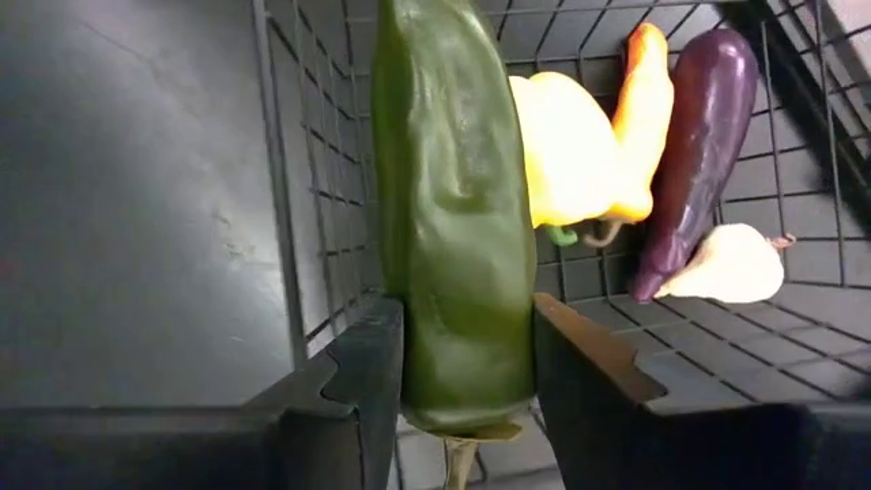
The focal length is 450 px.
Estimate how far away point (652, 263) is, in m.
0.260
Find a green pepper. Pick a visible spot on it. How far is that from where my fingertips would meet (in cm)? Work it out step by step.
Where the fingertips would meet: pixel (475, 319), depth ~ 10.9 cm
Green pepper: pixel (453, 218), depth ~ 10.0 cm
Ahead = object depth - fingertip depth = 10.0 - 10.9 = -0.9 cm
Right of the fingertips ~ -0.6 cm
Down from the fingertips ~ -2.4 cm
Distance = sqrt(ahead**2 + right**2 + down**2) = sqrt((-0.9)**2 + (-0.6)**2 + (-2.4)**2) = 2.6 cm
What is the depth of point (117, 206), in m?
0.248
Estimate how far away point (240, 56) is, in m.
0.257
